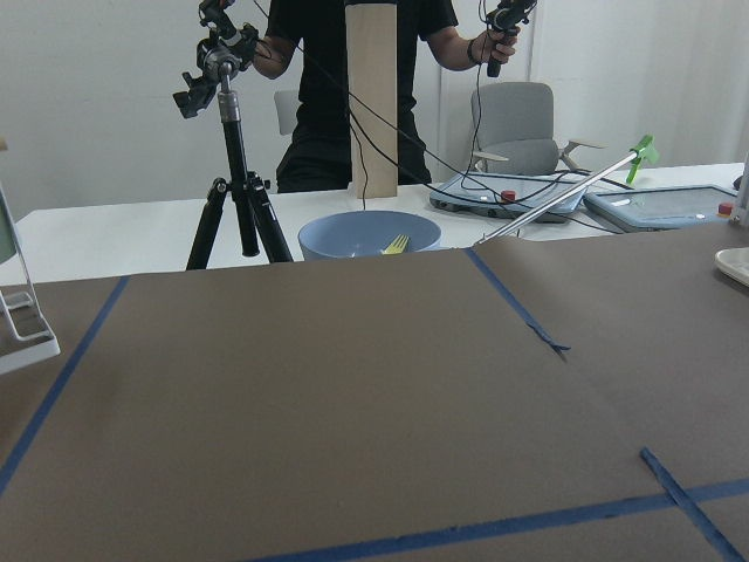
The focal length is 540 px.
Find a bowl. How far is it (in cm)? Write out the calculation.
Position in the image: (357, 233)
Edges: (298, 238), (439, 227)
Apparent span = √((439 - 298)² + (238 - 227)²) = 141 px
Actual span ≈ 19.6 cm
Distance from the camera = focal length · actual span / apparent span = 540 · 19.6 / 141 = 75.1 cm
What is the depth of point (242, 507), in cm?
40.5
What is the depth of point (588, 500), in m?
0.348
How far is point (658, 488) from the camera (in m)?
0.340
